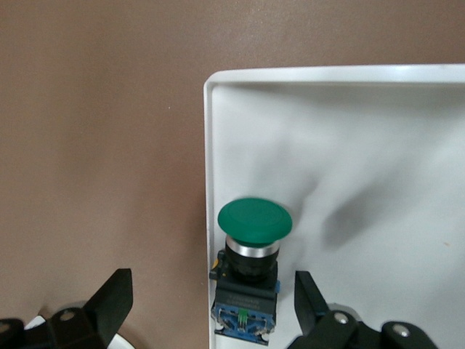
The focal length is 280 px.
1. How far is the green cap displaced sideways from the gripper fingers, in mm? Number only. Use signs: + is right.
26
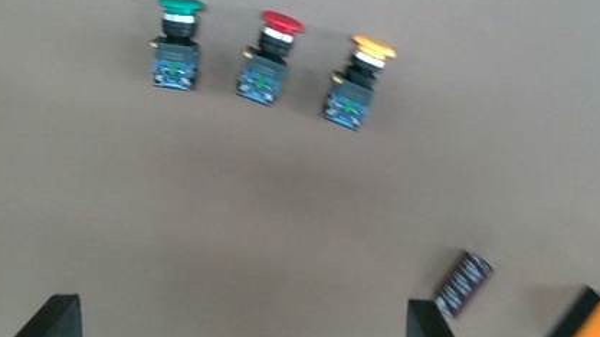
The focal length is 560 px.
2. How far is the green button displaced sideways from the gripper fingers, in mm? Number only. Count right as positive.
-80
